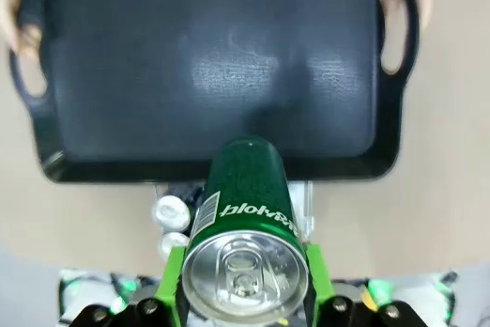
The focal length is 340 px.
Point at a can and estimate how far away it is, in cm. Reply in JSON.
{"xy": [171, 213], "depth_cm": 43.1}
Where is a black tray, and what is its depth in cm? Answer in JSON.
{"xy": [195, 35], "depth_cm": 31.0}
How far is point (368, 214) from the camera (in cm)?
54.4
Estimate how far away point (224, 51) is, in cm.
31.3
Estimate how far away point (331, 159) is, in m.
0.33
